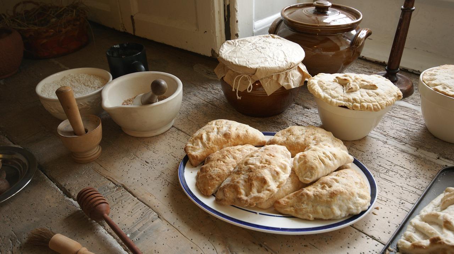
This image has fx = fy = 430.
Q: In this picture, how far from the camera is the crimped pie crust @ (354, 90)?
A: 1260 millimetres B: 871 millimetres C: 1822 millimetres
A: B: 871 millimetres
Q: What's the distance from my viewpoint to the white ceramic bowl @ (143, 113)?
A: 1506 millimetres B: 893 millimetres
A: B: 893 millimetres
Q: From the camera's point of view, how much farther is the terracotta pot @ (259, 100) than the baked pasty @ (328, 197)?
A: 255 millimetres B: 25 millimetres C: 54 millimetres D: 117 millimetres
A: A: 255 millimetres
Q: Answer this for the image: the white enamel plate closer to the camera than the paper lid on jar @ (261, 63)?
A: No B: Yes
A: B: Yes
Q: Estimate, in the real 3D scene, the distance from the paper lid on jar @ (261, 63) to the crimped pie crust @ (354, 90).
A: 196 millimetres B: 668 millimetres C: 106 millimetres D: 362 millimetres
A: A: 196 millimetres
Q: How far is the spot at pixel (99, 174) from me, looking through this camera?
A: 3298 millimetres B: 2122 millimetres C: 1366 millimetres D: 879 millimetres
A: D: 879 millimetres
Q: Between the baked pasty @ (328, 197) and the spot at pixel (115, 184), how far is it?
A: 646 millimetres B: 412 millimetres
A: B: 412 millimetres
